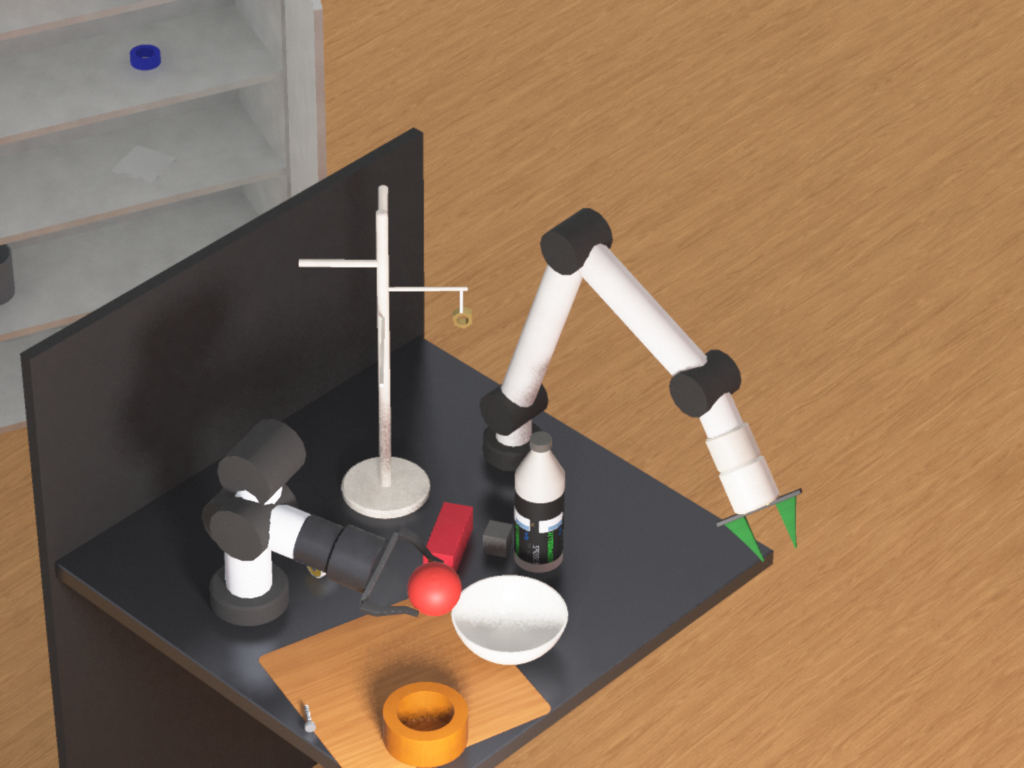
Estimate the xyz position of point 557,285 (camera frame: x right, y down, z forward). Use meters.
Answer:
(0.062, -0.134, 4.912)

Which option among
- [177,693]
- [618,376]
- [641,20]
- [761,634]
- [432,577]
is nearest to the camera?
[432,577]

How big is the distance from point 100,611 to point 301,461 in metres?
0.516

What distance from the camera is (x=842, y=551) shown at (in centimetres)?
615.9

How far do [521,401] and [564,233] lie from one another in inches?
13.90

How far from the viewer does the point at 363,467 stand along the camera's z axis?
515.6 centimetres

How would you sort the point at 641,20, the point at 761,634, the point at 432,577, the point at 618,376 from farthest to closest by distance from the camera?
the point at 641,20 > the point at 618,376 > the point at 761,634 > the point at 432,577

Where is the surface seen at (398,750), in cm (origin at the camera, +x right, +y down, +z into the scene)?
(-14.8, 47.7, 470.0)

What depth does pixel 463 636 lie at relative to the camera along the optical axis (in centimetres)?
481.8

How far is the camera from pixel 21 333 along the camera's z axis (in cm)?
626.8

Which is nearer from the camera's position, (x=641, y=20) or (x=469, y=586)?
(x=469, y=586)

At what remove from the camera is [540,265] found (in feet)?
22.261

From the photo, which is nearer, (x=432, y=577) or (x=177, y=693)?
(x=432, y=577)

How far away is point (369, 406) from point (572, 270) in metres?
0.552

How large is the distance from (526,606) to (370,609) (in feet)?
0.928

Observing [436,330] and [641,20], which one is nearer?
[436,330]

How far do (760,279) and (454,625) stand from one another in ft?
6.775

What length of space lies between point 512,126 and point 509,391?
6.924 ft

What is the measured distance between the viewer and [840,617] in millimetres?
6028

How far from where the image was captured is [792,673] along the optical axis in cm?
592.1

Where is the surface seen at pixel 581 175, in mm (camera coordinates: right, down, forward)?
(135, -405, 7015)

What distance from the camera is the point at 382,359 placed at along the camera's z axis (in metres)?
4.836

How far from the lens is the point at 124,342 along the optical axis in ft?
16.105
